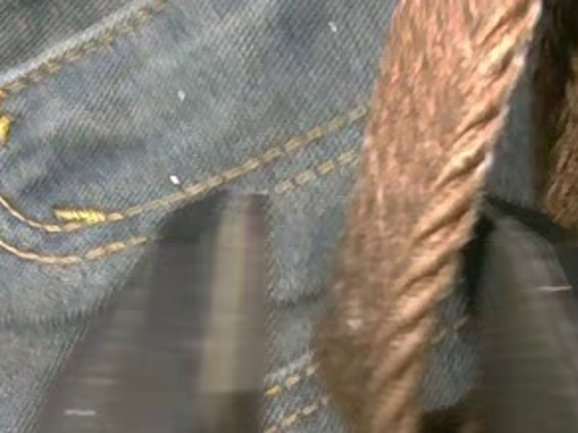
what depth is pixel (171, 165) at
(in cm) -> Around 12.9 centimetres.
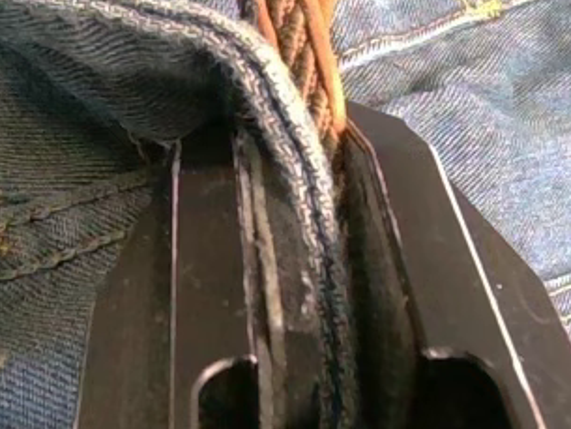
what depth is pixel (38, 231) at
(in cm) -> Around 9.9 centimetres.
